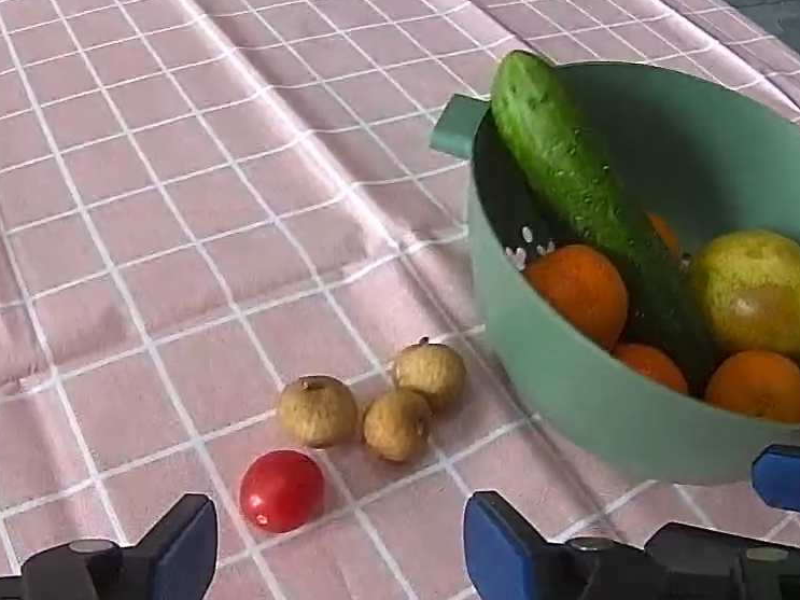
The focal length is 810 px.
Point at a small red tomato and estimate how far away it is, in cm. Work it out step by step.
Location: (282, 487)
Opposite edges: (238, 492), (323, 492)
Apparent span = 323 - 238 = 85 px
Real span ≈ 2.8 cm
Depth = focal length * real span / apparent span = 810 * 2.8 / 85 = 26.7 cm
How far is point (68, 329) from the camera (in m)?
0.307
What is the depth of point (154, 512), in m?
0.262
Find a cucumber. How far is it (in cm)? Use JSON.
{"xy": [563, 162], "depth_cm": 27.2}
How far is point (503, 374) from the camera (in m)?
0.312
